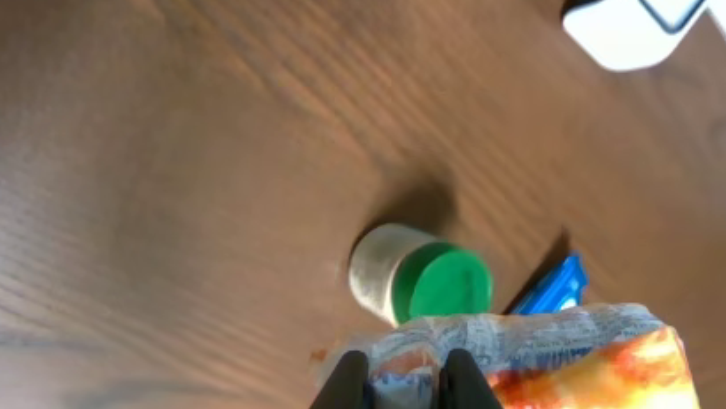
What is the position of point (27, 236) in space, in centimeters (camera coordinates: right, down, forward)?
(-18.3, 1.7, 32.4)

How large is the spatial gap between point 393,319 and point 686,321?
46.3cm

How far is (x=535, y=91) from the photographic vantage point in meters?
0.491

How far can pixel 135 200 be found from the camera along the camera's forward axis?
0.349m

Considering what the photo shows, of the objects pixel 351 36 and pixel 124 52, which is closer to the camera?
pixel 124 52

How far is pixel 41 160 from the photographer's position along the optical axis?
1.054ft

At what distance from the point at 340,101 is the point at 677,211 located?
1.434 ft

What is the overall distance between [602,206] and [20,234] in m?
0.487

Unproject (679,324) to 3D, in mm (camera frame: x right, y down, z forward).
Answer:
(373, 142, 661)

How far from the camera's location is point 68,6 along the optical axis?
31.5 centimetres

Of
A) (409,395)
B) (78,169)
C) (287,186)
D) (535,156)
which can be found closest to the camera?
(409,395)

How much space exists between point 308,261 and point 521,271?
0.693 feet

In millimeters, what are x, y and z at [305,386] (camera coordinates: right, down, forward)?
(-41, 133, 428)

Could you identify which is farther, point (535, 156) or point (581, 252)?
point (581, 252)

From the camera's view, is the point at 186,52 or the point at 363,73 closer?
the point at 186,52

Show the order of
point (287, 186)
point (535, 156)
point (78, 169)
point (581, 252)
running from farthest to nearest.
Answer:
point (581, 252) > point (535, 156) > point (287, 186) > point (78, 169)

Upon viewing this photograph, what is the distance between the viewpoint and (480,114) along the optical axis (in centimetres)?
46.6

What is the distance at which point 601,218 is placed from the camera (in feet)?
1.839

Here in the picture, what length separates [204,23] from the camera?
350 mm

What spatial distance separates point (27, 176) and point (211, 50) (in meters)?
0.124

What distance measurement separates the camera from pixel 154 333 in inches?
14.47

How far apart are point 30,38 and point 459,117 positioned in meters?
0.294

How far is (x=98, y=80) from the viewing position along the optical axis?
0.328 meters
